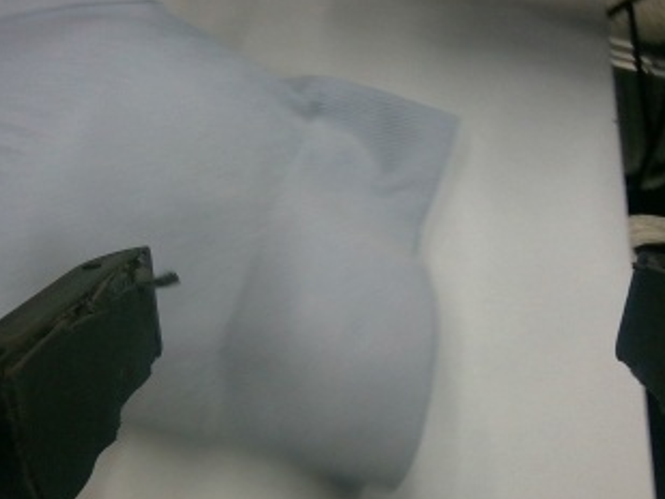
1. The surface at 48,480 and the surface at 394,293: which one is nearer to the camera?
The surface at 48,480
2. Which is at a greater distance from the camera, the surface at 474,89 or the surface at 196,321?
The surface at 474,89
3. How far is the surface at 394,293 to the surface at 474,89?
Approximately 11.8 centimeters
